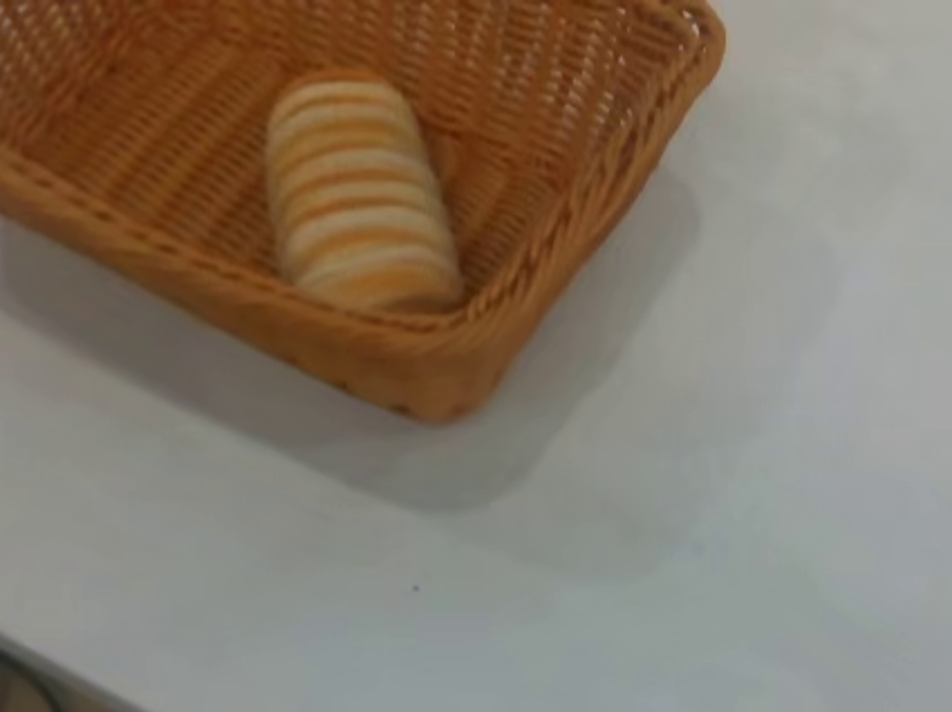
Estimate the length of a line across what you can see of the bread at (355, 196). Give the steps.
Real size ≈ 6.2 cm
Edge pixels: (272, 212), (437, 181)
Size in pixels = √((437 − 272)² + (212 − 181)²) = 168 px
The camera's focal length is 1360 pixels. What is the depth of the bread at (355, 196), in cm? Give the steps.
Distance from the camera = focal length × real size / size in pixels = 1360 × 6.2 / 168 = 50.2 cm
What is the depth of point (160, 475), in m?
0.500
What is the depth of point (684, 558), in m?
0.484
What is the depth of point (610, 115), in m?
0.534
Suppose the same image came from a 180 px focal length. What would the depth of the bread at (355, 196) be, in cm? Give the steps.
Distance from the camera = focal length × real size / size in pixels = 180 × 6.2 / 168 = 6.6 cm
